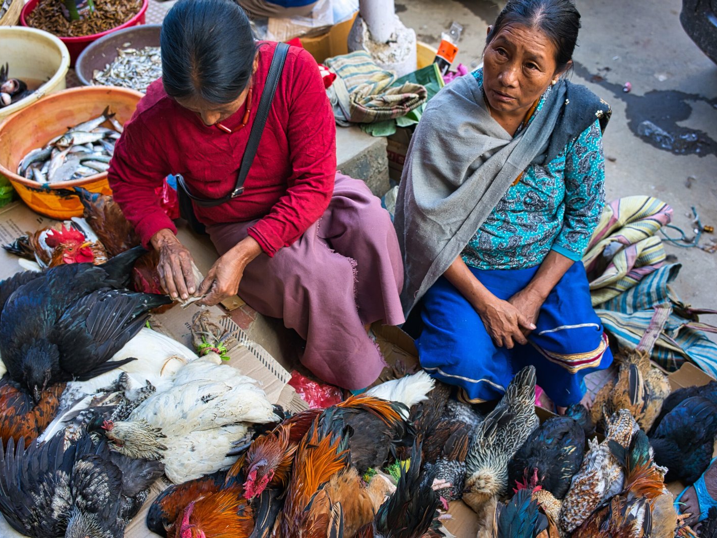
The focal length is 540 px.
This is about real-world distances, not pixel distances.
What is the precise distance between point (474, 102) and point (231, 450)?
1831 mm

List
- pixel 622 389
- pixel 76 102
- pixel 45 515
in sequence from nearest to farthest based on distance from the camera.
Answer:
1. pixel 45 515
2. pixel 622 389
3. pixel 76 102

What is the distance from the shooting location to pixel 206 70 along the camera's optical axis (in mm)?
1782

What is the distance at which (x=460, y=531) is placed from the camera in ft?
7.97

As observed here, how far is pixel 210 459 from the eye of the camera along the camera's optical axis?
2167 millimetres

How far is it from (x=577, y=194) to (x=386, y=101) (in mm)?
1589

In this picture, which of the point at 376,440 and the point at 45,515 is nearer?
the point at 45,515

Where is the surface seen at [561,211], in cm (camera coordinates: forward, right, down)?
(266, 99, -28)

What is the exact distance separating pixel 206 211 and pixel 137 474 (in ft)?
3.87

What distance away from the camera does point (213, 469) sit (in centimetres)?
222

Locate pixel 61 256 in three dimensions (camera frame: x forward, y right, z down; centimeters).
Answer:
(272, -150, -6)

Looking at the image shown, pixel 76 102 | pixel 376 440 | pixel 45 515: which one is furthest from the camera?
pixel 76 102

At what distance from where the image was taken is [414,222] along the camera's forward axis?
264 centimetres

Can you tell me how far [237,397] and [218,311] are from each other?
2.30 feet

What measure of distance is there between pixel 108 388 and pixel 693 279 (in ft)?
12.2

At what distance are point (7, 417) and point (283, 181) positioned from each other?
151 cm

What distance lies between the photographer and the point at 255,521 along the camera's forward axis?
207cm

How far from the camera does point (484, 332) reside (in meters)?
2.70

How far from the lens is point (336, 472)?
6.99 ft

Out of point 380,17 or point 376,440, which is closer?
point 376,440

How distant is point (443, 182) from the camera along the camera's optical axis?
2.58 meters

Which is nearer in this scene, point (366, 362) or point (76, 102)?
point (366, 362)

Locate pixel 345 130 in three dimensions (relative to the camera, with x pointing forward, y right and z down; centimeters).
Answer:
(378, -9, -96)
